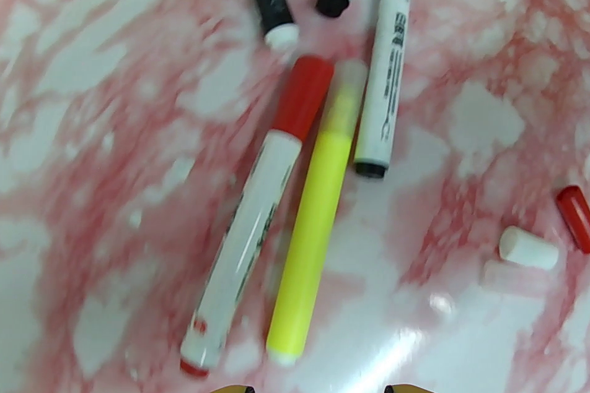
Relative to the loose red cap at [579, 219], the gripper is on the left.
To place the yellow pen at [311, 224] at the loose red cap at [579, 219], the robot would have to move it horizontally to the right in the image.
The horizontal direction the loose red cap at [579, 219] must move in the image to reach the red-capped pen at [242, 236] is left.
